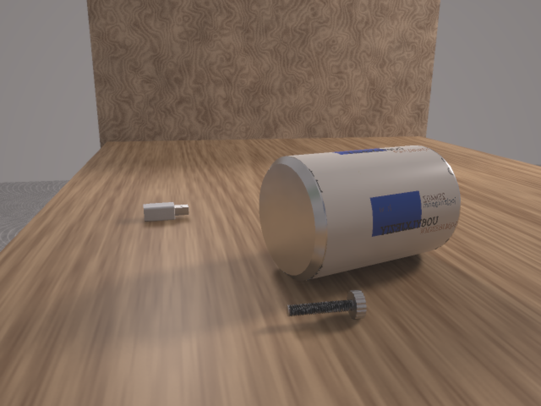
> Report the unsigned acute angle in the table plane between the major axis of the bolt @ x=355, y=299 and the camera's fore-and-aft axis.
About 79°
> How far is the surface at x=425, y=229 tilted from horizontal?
About 79°
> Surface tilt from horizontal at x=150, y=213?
About 88°
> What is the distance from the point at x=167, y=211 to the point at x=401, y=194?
About 199 mm
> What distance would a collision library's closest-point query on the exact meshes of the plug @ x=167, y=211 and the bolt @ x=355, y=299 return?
About 183 mm
